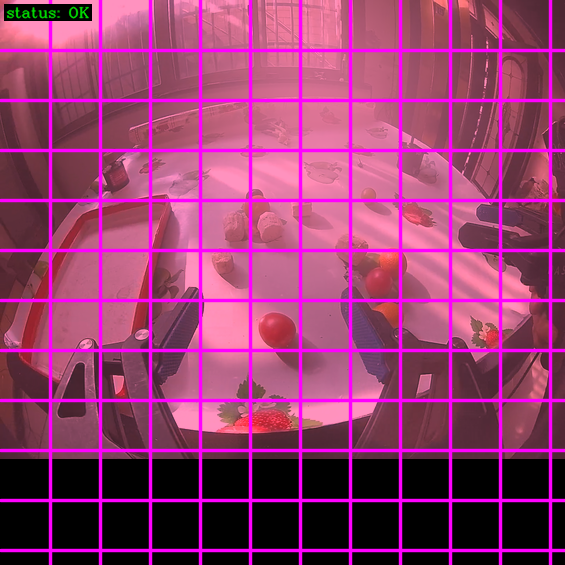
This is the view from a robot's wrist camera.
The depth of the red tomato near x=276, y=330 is 17 cm.
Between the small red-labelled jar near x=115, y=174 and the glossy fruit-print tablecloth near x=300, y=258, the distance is 44 cm.
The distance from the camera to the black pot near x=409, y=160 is 39 cm.
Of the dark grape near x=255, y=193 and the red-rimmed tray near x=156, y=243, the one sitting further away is the dark grape.
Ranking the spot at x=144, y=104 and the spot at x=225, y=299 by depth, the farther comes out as the spot at x=144, y=104.
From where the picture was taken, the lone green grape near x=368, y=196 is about 32 cm away.
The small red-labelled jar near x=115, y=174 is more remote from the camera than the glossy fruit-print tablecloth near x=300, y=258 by 13 cm.
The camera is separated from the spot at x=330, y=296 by 22 cm.
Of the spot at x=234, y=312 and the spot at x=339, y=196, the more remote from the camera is the spot at x=339, y=196.
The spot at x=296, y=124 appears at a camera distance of 64 cm.
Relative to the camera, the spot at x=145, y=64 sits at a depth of 106 cm.
